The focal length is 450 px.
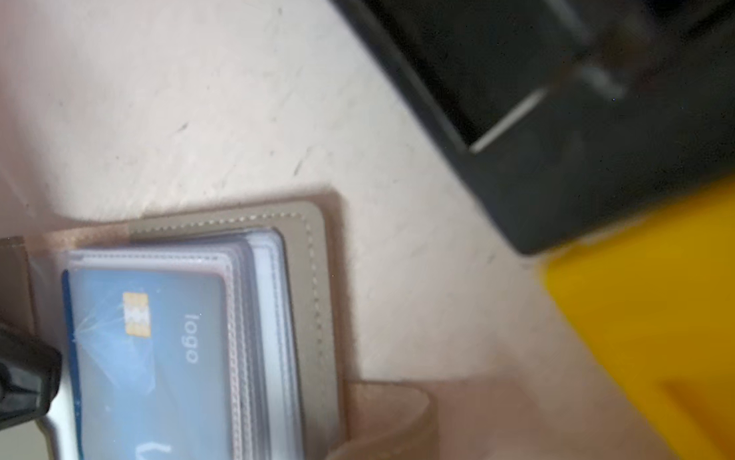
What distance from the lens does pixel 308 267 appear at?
104mm

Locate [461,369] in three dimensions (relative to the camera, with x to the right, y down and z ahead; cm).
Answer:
(1.9, 2.8, 10.2)

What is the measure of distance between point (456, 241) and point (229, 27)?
6.7 centimetres

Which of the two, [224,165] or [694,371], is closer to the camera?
[694,371]

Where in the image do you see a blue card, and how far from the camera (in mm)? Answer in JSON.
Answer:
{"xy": [157, 401], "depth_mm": 108}

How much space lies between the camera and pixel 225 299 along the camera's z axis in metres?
0.10

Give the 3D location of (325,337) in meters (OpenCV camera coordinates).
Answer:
(-0.010, 0.024, 0.104)

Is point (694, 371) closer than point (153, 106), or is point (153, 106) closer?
point (694, 371)

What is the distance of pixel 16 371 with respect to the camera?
0.11 meters

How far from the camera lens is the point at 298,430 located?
10.5 cm

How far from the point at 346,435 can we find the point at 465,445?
0.083ft

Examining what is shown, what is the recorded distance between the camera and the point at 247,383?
0.332 ft

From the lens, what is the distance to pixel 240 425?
10.2 centimetres

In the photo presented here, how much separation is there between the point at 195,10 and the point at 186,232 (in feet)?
0.16

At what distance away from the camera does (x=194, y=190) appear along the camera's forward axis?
0.356 ft

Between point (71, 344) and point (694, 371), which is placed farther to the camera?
point (71, 344)

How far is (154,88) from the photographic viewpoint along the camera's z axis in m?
0.11

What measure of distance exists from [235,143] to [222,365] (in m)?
0.05
